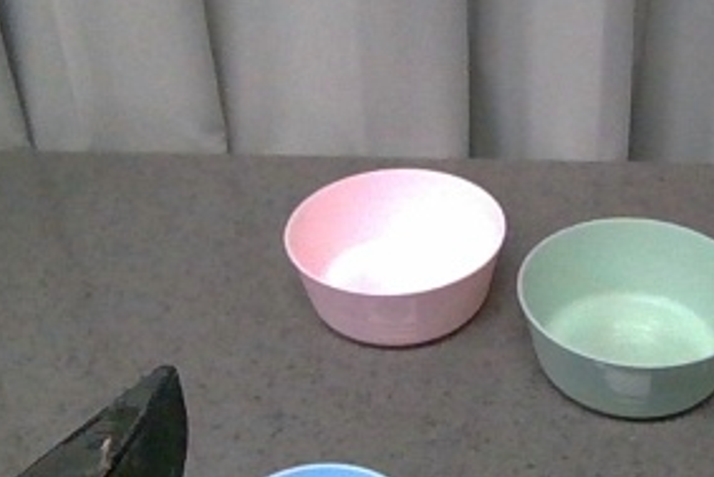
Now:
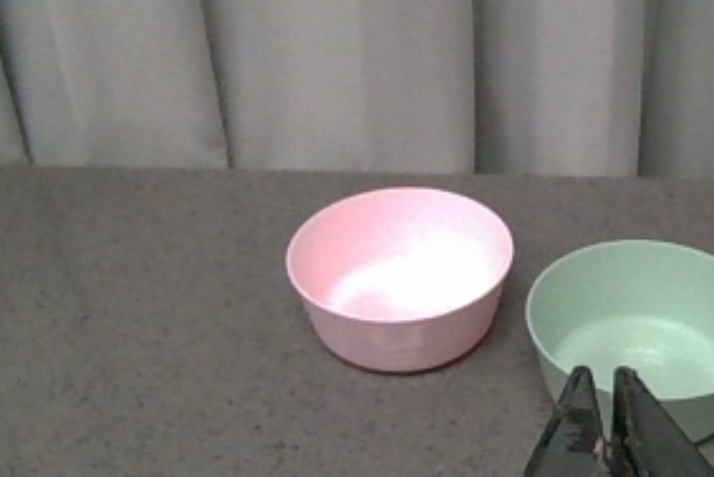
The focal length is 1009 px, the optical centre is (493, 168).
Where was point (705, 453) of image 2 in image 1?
[690, 421]
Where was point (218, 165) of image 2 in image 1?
[217, 149]
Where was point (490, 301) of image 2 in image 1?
[483, 277]
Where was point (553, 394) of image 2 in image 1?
[544, 367]
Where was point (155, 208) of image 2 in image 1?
[155, 190]
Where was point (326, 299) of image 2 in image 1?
[323, 275]
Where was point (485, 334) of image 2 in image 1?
[479, 309]
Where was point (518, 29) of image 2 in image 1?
[511, 15]
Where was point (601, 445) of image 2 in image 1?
on the gripper
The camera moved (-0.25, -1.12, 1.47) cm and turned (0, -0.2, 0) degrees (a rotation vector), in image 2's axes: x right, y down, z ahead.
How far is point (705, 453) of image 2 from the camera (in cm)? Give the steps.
Same point in image 1: (690, 421)
Lens distortion: small
Corrected for the turn = (690, 421) rotated by (0, 0.2, 0) degrees = (694, 421)
Parallax in y = 421 − 453 = -32 px
Pixels from centre = 421 − 168 = 253 px
Depth = (focal length × move down − pixels from centre × move ahead) ÷ parallax = (1009 × (-1.12) − 253 × 1.47) ÷ (-32) = (-1130.08 − 371.91) ÷ (-32) = -1501.99 ÷ (-32) = 46.9 cm
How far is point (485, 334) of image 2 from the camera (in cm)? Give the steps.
Same point in image 1: (479, 309)
Lens distortion: small
Corrected for the turn = (479, 309) rotated by (0, 0.2, 0) degrees = (483, 309)
Parallax in y = 309 − 334 = -25 px
Pixels from centre = 309 − 168 = 141 px
Depth = (focal length × move down − pixels from centre × move ahead) ÷ parallax = (1009 × (-1.12) − 141 × 1.47) ÷ (-25) = (-1130.08 − 207.27) ÷ (-25) = -1337.35 ÷ (-25) = 53.5 cm
